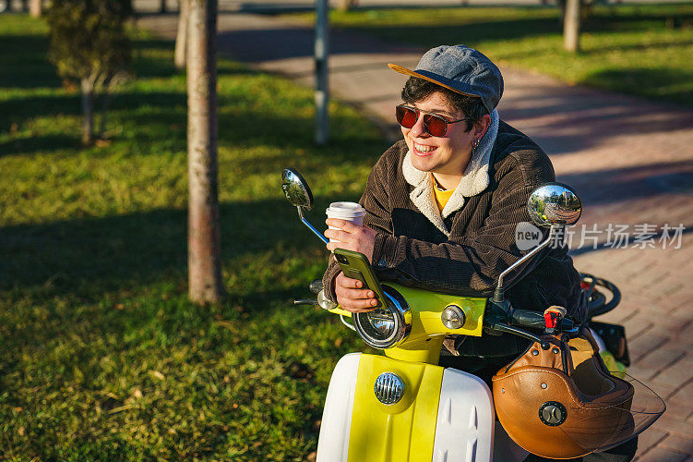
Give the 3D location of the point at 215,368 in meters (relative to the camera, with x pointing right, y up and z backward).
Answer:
(-0.69, -0.72, -4.00)

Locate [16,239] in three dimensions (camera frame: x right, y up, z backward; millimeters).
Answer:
(-2475, -66, -5716)

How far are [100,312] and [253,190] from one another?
258 centimetres

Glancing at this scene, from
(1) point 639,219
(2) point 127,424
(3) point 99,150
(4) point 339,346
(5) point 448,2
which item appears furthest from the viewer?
(5) point 448,2

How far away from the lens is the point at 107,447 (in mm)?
3349

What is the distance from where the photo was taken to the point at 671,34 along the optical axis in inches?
694

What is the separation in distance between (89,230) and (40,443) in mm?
2818

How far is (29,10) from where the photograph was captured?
80.9ft

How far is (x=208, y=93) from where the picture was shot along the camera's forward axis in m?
4.35

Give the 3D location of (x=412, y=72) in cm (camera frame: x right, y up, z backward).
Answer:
(17, 40, -195)

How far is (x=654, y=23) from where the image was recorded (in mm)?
19852

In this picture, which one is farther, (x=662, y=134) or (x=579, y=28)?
(x=579, y=28)

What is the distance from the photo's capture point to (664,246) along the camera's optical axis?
5721mm

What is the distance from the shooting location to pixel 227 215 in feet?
20.7

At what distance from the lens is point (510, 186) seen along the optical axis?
2149 millimetres

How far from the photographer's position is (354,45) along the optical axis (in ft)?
57.6

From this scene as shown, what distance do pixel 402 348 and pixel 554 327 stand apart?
1.34 feet

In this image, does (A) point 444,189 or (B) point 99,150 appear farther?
(B) point 99,150

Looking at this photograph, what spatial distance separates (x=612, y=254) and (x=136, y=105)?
702 cm

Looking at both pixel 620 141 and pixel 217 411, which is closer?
pixel 217 411

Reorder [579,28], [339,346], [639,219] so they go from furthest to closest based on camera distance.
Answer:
1. [579,28]
2. [639,219]
3. [339,346]

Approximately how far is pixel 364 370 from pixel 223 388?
1.93 metres

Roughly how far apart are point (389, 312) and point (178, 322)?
2.75m
